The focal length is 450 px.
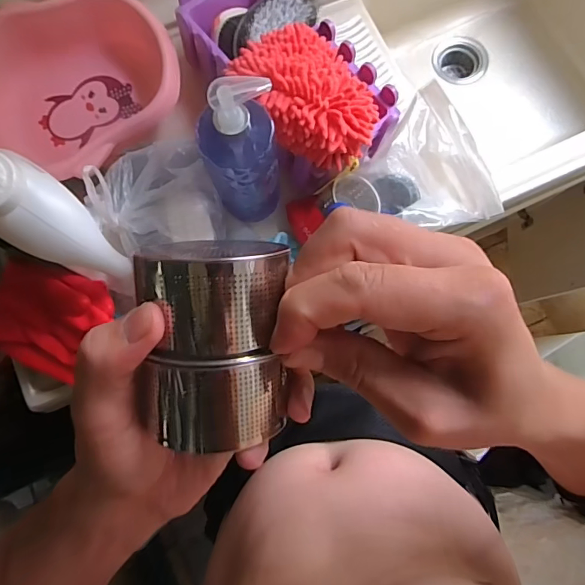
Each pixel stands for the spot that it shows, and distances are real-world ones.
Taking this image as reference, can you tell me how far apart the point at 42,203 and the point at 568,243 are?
46.69 inches

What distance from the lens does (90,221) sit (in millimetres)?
476

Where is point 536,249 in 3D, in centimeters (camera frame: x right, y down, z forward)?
(70.5, -12.2, 129.7)

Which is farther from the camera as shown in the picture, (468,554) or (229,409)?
(468,554)

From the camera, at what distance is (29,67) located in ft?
2.113

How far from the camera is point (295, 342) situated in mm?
166

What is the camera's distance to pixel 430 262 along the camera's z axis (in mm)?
171

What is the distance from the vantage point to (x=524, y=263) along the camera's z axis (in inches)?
53.72

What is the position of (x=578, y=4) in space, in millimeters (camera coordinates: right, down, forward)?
(546, -550, 859)

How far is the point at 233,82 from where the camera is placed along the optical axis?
39.9 cm

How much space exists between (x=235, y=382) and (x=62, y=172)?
1.656ft

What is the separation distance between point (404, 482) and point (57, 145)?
2.149 feet

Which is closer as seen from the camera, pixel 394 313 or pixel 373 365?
pixel 394 313

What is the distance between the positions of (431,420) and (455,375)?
0.065 feet

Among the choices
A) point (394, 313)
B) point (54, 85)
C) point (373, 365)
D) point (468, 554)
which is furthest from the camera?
point (54, 85)

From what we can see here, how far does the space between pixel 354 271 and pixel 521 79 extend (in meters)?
0.972

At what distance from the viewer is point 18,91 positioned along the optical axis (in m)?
0.643

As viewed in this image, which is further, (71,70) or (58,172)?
(71,70)

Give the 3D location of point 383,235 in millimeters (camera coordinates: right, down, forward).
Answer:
(34, -21, 167)

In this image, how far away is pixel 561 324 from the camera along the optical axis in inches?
58.14

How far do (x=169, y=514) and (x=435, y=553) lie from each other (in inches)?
10.30

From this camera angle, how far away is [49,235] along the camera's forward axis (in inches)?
18.04

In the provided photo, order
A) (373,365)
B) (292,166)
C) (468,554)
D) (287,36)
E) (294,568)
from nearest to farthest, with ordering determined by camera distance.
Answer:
(373,365), (294,568), (468,554), (287,36), (292,166)
